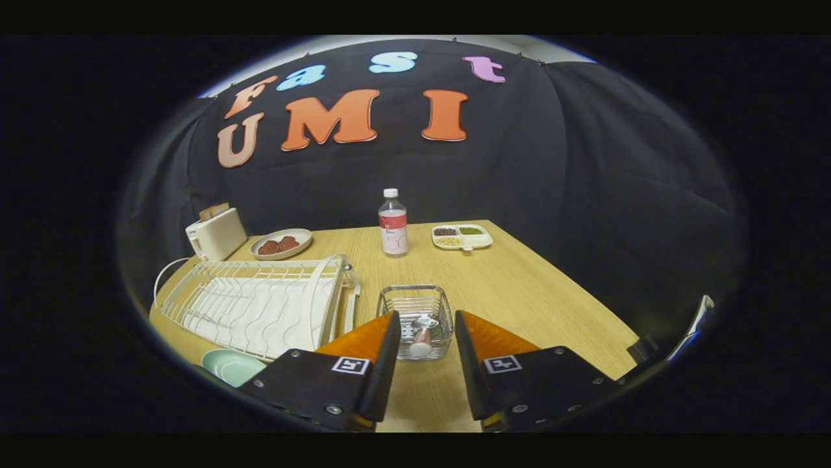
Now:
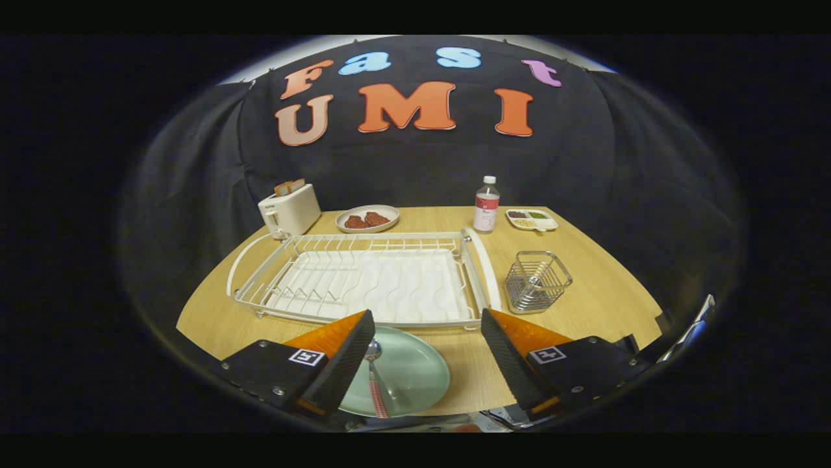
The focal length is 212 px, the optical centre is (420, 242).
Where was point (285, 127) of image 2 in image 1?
[223, 148]
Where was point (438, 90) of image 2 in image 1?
[361, 99]
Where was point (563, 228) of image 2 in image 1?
[501, 244]
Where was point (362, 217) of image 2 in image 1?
[278, 242]
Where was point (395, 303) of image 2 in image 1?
[269, 335]
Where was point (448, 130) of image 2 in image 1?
[369, 141]
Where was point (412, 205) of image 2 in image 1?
[333, 227]
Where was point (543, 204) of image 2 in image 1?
[483, 217]
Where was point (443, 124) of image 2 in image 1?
[363, 135]
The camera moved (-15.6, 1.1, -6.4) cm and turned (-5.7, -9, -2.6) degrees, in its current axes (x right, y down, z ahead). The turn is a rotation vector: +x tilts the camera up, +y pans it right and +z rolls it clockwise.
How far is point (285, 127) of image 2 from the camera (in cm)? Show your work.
Same point in image 1: (223, 148)
Lens distortion: too large to triangulate
Depth ≈ 63.6 cm
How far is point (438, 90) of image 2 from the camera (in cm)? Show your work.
Same point in image 1: (361, 99)
Lens distortion: too large to triangulate
Depth ≈ 56.6 cm
